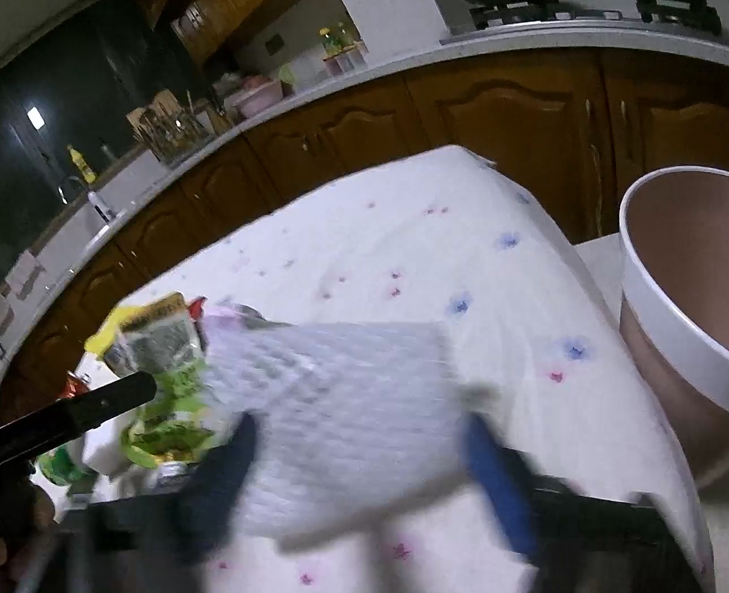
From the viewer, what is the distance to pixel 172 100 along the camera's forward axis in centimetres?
139.9

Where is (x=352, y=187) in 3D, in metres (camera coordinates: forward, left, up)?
(0.401, 0.014, 0.130)

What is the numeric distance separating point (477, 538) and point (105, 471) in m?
0.295

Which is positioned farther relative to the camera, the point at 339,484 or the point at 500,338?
the point at 500,338

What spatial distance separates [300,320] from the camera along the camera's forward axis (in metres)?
0.257

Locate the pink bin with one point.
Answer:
(714,299)

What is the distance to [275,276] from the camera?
0.326 m

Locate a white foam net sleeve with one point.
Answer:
(348, 412)

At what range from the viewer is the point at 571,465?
4.31 inches

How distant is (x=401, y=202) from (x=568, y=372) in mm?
224

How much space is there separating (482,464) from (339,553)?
8.5 centimetres

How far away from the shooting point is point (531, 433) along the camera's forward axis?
128 millimetres

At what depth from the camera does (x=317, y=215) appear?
1.274 feet

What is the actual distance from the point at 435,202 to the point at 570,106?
0.479 metres

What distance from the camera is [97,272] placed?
106.9 cm

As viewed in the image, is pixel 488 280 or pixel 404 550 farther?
pixel 488 280

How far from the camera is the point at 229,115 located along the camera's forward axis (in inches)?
63.37

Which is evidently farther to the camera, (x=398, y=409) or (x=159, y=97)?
(x=159, y=97)

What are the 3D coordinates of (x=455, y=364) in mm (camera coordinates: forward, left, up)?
(172, -47, -34)
